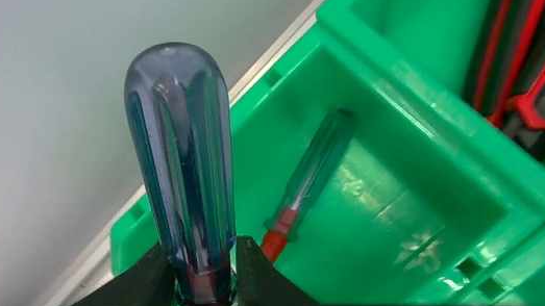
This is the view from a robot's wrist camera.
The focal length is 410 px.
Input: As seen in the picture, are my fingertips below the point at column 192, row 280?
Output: No
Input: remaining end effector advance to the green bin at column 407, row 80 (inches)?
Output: About 2.2 inches
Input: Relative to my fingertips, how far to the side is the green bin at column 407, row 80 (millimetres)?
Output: 79 millimetres right
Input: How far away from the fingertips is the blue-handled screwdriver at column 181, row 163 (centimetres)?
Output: About 6.3 centimetres
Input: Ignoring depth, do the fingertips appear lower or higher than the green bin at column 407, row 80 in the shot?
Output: Lower
